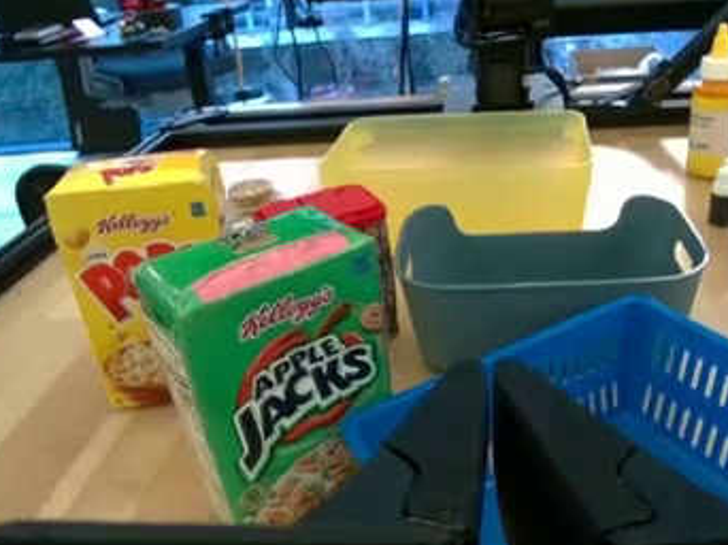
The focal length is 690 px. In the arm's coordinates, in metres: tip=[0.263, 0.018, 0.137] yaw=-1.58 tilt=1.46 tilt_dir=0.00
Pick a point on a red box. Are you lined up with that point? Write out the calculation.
Red box: at (350, 201)
Spot straight below the gripper: below the image
Offset right in the image ~ -0.053 m
Offset up in the image ~ 0.262 m
Image right, in the arm's axes = (cos(yaw), sin(yaw)) = (cos(-1.58), sin(-1.58)) = (-0.009, -1.000)
Image up, in the arm's axes = (-sin(yaw), cos(yaw)) = (1.000, -0.009)
Move = offset right * image right + offset up * image up = -0.053 * (-0.009, -1.000) + 0.262 * (1.000, -0.009) = (0.262, 0.051) m
New position = tip + move = (0.263, 0.018) + (0.262, 0.051) = (0.525, 0.069) m
Length of the move = sqrt(0.262**2 + 0.051**2) = 0.267 m
Lined up (within 0.02 m)? 0.267 >= 0.02, so no
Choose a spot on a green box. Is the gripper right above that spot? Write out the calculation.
Green box: at (265, 311)
Spot straight below the gripper: below the image
Offset right in the image ~ -0.064 m
Offset up in the image ~ 0.104 m
Image right, in the arm's axes = (cos(yaw), sin(yaw)) = (cos(-1.58), sin(-1.58)) = (-0.009, -1.000)
Image up, in the arm's axes = (-sin(yaw), cos(yaw)) = (1.000, -0.009)
Move = offset right * image right + offset up * image up = -0.064 * (-0.009, -1.000) + 0.104 * (1.000, -0.009) = (0.105, 0.063) m
New position = tip + move = (0.263, 0.018) + (0.105, 0.063) = (0.368, 0.081) m
Length of the move = sqrt(0.105**2 + 0.063**2) = 0.122 m
Lined up (within 0.02 m)? 0.122 >= 0.02, so no
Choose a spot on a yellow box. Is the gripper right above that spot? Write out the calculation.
Yellow box: at (130, 205)
Spot straight below the gripper: below the image
Offset right in the image ~ -0.145 m
Offset up in the image ~ 0.200 m
Image right, in the arm's axes = (cos(yaw), sin(yaw)) = (cos(-1.58), sin(-1.58)) = (-0.009, -1.000)
Image up, in the arm's axes = (-sin(yaw), cos(yaw)) = (1.000, -0.009)
Move = offset right * image right + offset up * image up = -0.145 * (-0.009, -1.000) + 0.200 * (1.000, -0.009) = (0.201, 0.143) m
New position = tip + move = (0.263, 0.018) + (0.201, 0.143) = (0.464, 0.161) m
Length of the move = sqrt(0.201**2 + 0.143**2) = 0.247 m
Lined up (within 0.02 m)? 0.247 >= 0.02, so no
